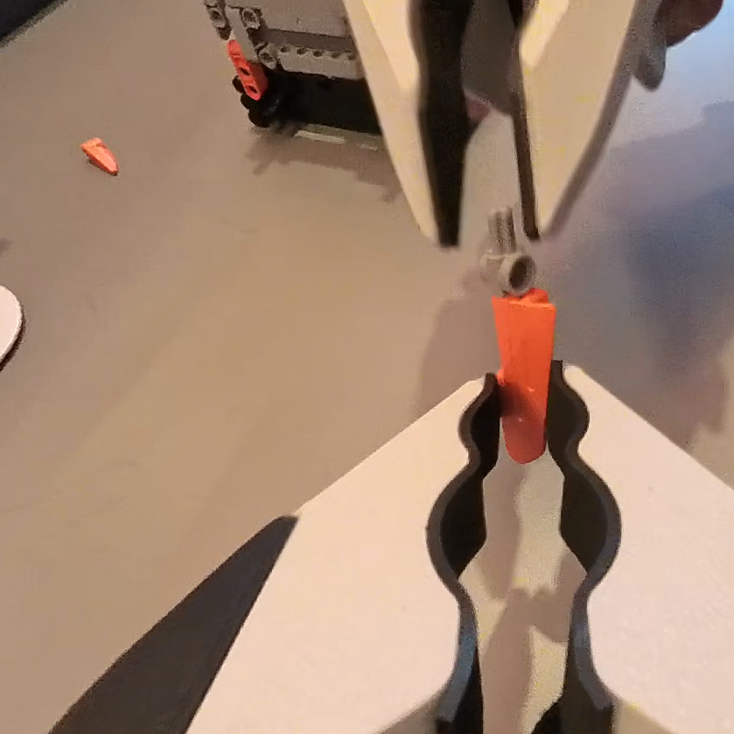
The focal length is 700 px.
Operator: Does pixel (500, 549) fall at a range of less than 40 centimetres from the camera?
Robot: yes
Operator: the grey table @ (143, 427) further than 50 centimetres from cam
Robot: no
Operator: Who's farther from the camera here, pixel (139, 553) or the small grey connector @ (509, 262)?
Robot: pixel (139, 553)
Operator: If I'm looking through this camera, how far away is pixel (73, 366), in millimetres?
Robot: 299 millimetres
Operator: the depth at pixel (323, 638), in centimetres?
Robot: 7.7 centimetres
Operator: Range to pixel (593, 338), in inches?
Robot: 9.4 inches
